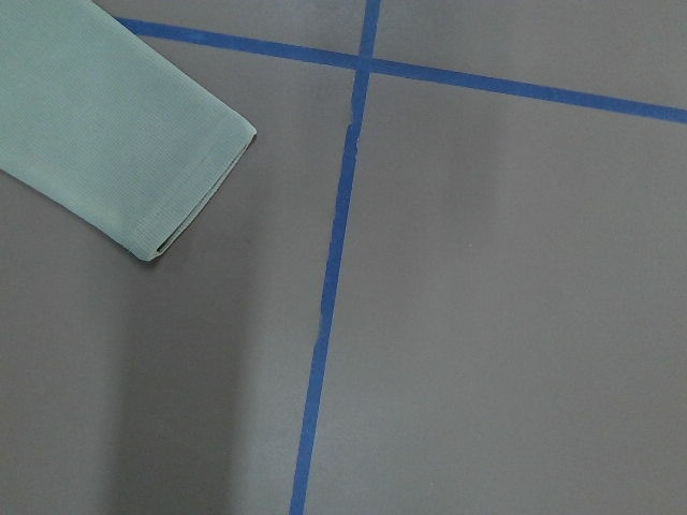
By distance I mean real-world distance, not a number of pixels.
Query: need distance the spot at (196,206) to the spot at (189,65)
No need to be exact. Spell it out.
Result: One hundred millimetres.
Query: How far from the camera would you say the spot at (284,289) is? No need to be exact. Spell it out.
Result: Three hundred fifty-eight millimetres.
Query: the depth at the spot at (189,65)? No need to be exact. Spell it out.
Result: Three hundred fifty-two millimetres.
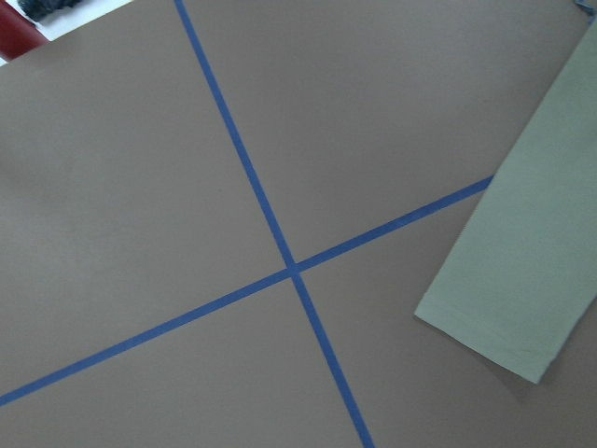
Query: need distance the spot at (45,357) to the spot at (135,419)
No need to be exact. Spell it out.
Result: One hundred twenty-four millimetres.
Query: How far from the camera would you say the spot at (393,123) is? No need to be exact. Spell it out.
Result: Four hundred sixty-five millimetres.
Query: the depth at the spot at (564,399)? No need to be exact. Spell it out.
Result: Three hundred eighty-one millimetres.
